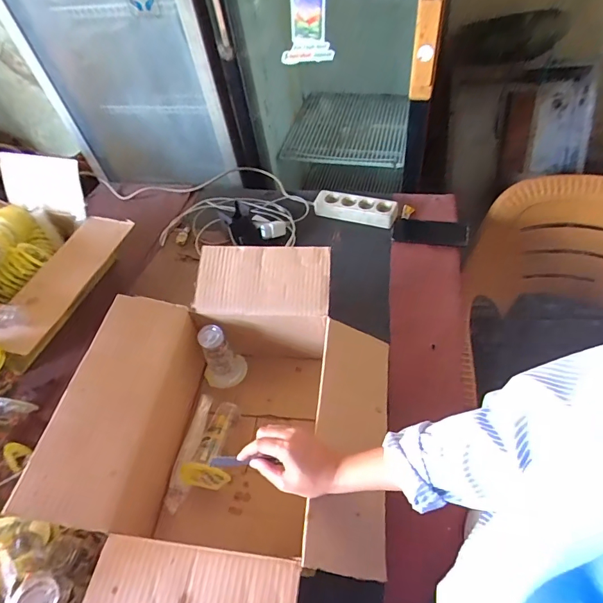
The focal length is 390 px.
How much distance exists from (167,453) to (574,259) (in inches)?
43.07

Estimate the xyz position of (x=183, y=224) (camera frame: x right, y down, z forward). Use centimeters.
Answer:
(-30.0, -19.5, 100.0)

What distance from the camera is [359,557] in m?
0.460

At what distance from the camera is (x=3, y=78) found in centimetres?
154.3

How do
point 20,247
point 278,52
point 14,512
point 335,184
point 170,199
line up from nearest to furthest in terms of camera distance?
1. point 14,512
2. point 20,247
3. point 278,52
4. point 170,199
5. point 335,184

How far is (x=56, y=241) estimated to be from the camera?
89.1 centimetres

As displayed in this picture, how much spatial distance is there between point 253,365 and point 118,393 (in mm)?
242

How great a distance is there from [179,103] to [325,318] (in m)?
0.805

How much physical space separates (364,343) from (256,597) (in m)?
0.362

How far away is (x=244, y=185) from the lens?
111.6cm

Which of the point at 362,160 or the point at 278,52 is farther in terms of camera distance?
the point at 362,160

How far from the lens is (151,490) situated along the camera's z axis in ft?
1.705

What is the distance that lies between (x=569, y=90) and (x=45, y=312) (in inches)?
72.14

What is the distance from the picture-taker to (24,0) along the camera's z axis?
2.988 feet

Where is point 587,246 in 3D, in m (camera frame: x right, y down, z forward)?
(0.756, -0.145, 1.039)

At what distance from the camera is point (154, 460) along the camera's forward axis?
540mm

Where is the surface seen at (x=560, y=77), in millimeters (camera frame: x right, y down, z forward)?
(942, -813, 1425)

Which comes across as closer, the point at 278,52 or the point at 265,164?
the point at 278,52

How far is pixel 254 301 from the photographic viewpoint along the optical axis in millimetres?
656

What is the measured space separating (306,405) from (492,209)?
73.3 centimetres

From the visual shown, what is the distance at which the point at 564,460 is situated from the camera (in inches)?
12.18

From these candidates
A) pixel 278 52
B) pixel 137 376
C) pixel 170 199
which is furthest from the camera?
pixel 170 199

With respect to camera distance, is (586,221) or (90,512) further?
(586,221)
